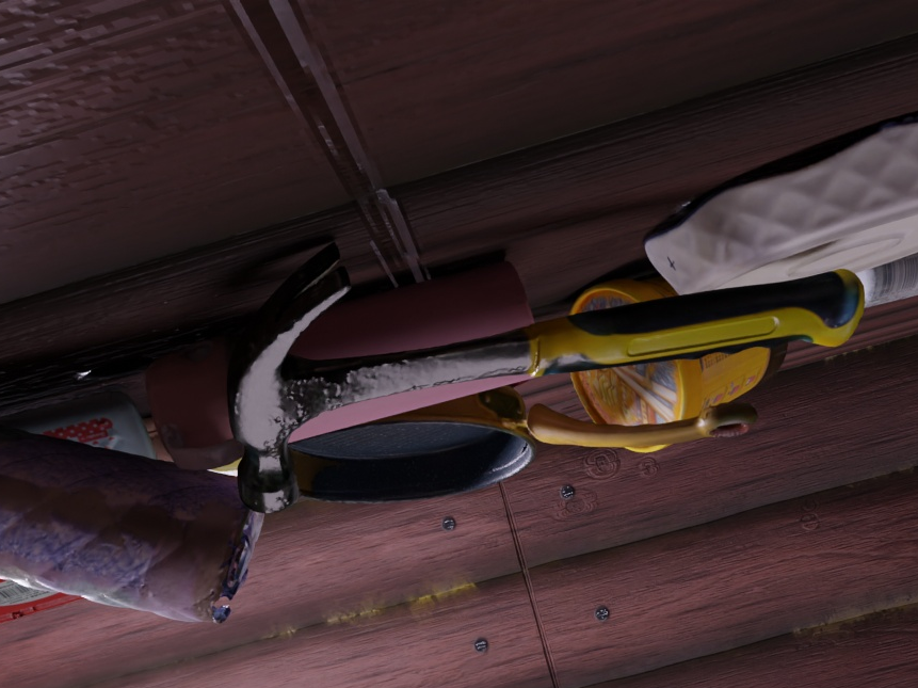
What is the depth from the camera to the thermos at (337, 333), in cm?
50.7
